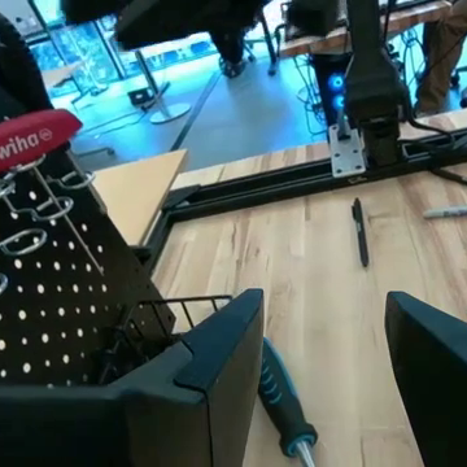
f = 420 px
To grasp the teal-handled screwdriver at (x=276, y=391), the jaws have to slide left.
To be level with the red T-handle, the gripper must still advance 156 mm.
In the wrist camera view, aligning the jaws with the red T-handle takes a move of 180 mm to the left and 21 mm up.
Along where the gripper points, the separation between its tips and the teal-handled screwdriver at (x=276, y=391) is 206 mm.
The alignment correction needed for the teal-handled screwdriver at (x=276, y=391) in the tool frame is 21 mm to the left and 199 mm down.
